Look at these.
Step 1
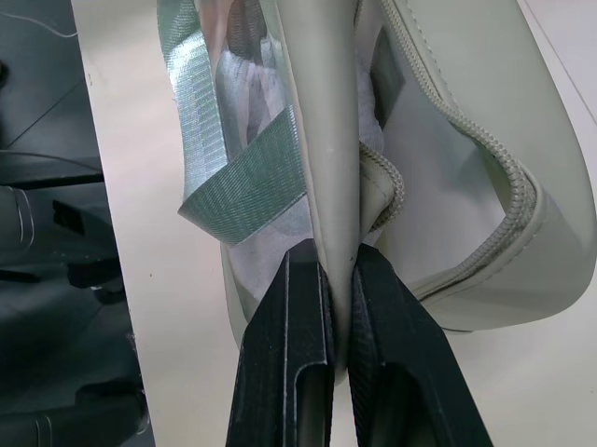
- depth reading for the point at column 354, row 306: 2.8 inches
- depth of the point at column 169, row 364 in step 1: 8.3 inches
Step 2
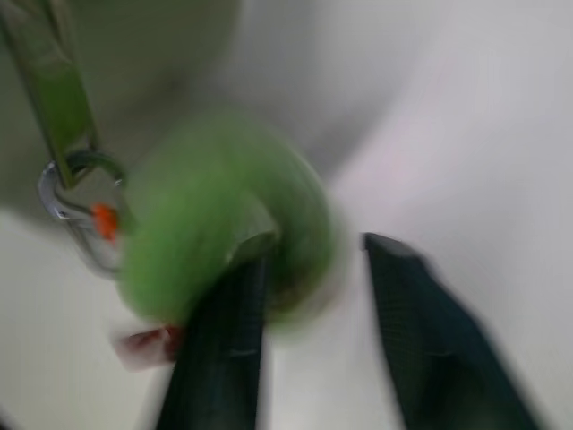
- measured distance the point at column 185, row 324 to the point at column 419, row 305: 1.8 inches
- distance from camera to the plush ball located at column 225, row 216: 3.4 inches
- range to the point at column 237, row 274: 3.1 inches
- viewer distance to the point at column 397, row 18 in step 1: 3.8 inches
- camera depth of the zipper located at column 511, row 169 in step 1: 3.1 inches
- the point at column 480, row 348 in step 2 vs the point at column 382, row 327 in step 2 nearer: the point at column 480, row 348 in step 2
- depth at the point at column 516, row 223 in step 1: 3.1 inches
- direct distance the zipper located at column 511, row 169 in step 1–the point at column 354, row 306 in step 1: 1.8 inches
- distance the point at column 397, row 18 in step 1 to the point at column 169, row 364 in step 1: 8.0 inches
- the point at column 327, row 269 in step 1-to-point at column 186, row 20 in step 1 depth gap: 4.2 inches
